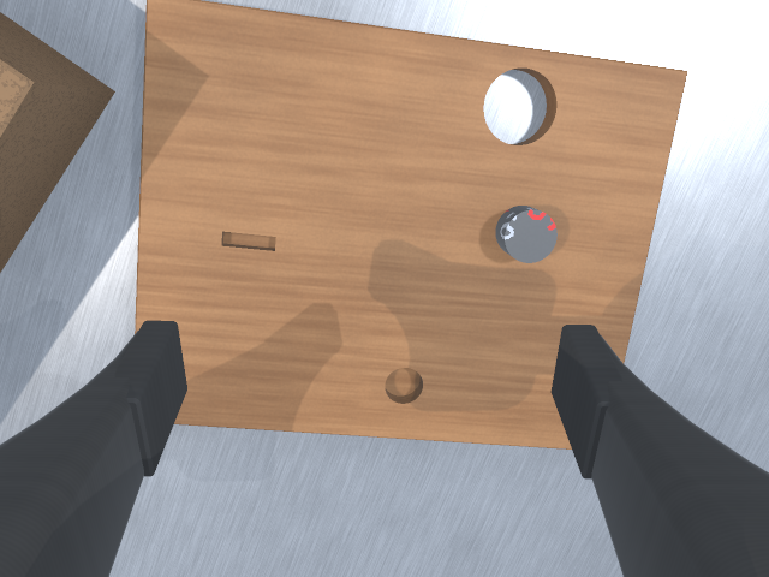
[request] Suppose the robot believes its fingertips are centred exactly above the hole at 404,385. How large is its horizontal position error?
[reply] 0.04 m.
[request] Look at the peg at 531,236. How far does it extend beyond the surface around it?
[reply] 0.01 m.
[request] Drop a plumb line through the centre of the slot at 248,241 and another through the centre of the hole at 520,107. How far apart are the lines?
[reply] 0.09 m.
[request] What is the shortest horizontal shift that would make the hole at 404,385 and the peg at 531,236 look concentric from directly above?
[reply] 0.06 m.
